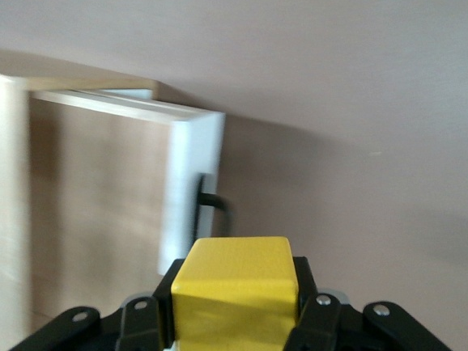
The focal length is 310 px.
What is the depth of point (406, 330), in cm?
9.5
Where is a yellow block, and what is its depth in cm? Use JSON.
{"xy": [235, 288], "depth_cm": 11.7}
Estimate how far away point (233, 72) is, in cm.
41.2
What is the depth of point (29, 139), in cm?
27.5
